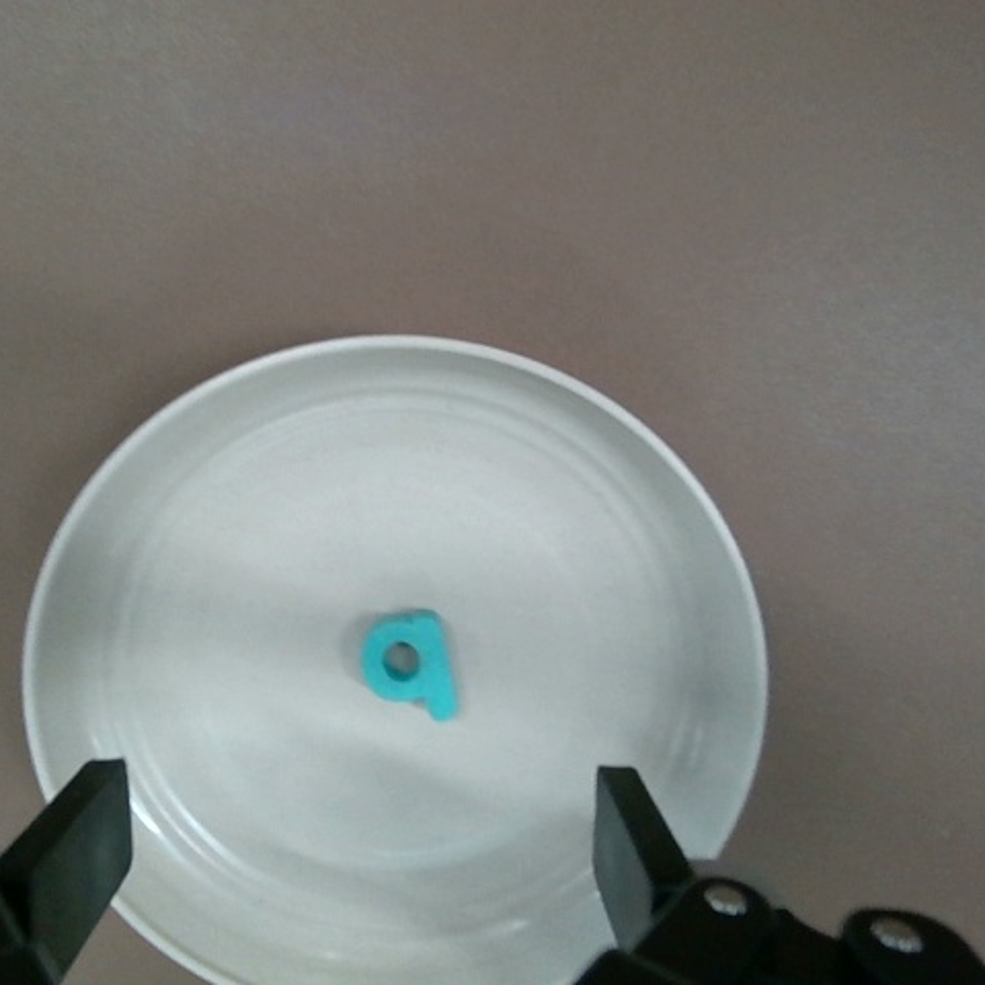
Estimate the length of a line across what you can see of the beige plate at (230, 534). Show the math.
Real size ~ 19.6 cm
Opposite edges: (23, 660), (766, 660)
Size in pixels = 766 - 23 = 743 px
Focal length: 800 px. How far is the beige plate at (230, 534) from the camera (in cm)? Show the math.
Distance from the camera = focal length * real size / size in pixels = 800 * 19.6 / 743 = 21.1 cm
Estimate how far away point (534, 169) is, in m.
0.209
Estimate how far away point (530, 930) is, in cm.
23.9
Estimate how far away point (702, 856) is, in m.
0.219
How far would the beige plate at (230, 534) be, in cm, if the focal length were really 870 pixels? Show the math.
Distance from the camera = focal length * real size / size in pixels = 870 * 19.6 / 743 = 23.0 cm
